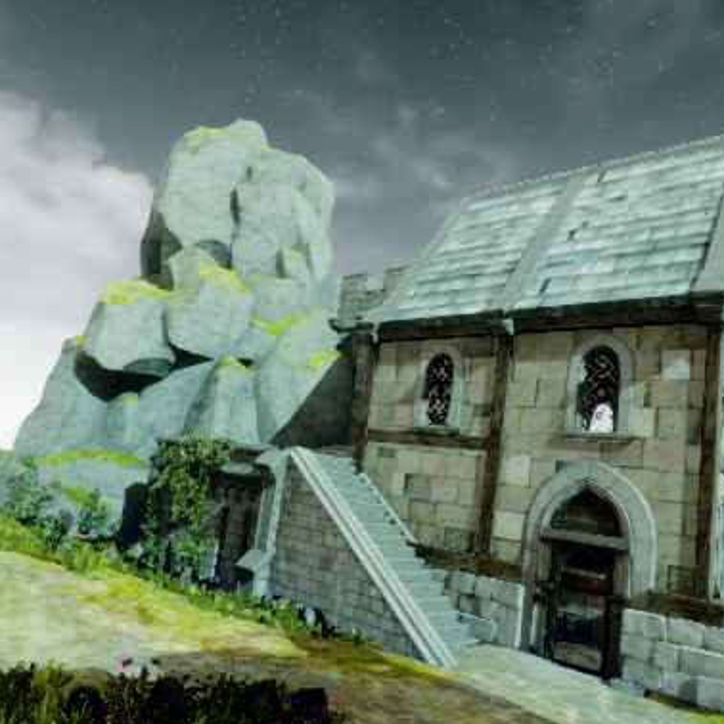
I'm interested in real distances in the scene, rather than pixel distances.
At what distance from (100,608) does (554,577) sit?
907 centimetres

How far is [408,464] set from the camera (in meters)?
15.8

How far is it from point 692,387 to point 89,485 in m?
17.3

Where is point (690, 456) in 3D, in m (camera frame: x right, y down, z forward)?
(6.23, 1.84, 12.07)

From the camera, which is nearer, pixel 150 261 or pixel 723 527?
pixel 723 527

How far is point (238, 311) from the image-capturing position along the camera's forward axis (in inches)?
876

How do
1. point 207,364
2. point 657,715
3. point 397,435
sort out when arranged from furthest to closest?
1. point 207,364
2. point 397,435
3. point 657,715

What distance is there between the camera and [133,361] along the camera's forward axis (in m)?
20.3

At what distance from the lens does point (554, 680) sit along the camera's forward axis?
1144cm

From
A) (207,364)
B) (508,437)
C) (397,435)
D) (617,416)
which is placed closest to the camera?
(617,416)

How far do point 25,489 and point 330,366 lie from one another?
10990 millimetres

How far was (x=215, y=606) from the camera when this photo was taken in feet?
41.6

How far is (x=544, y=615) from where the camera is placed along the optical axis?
1278 centimetres

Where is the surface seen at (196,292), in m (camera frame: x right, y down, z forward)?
(-5.91, -2.44, 21.46)

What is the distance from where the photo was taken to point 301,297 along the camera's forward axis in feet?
81.7

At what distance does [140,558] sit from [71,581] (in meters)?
3.71

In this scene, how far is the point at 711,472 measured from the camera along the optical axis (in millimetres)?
11711

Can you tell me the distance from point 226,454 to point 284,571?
3531 millimetres

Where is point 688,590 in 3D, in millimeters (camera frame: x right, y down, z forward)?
(5974, 4240, 11499)

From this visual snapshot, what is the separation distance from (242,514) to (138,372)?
785cm

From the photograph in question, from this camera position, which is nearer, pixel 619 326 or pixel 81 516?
pixel 619 326

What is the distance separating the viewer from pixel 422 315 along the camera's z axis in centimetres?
1648

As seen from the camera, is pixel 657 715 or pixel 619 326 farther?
pixel 619 326
